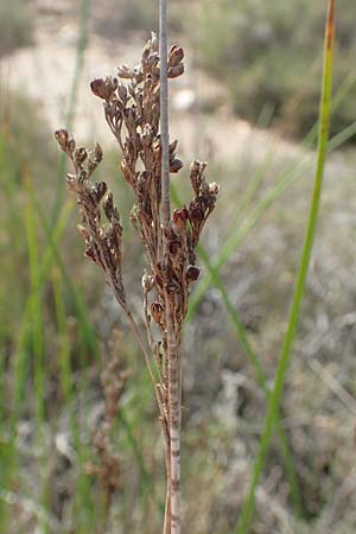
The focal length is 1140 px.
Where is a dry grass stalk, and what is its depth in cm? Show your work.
Position in the image: (103, 433)
Endpoints: (101, 531), (110, 350)
Size in the image = √((110 - 101)² + (531 - 350)²) = 181 px
Real size ≈ 5.9 cm
Distance from the camera = focal length · real size / size in the image = 1140 · 5.9 / 181 = 37.2 cm
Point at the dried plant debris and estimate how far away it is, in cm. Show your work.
Position in the image: (145, 215)
Endpoints: (152, 33), (177, 485)
Size in the image = √((177 - 152)² + (485 - 33)²) = 453 px
Real size ≈ 10.4 cm
Distance from the camera = focal length · real size / size in the image = 1140 · 10.4 / 453 = 26.2 cm
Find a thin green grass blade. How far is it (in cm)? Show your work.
Position in the image: (254, 363)
Endpoints: (171, 185), (302, 515)
Size in the image = √((302 - 171)² + (515 - 185)²) = 355 px
Real size ≈ 11.9 cm
Distance from the camera = focal length · real size / size in the image = 1140 · 11.9 / 355 = 38.2 cm
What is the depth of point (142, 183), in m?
0.260
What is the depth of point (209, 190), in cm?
26.2
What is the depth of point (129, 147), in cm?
26.2
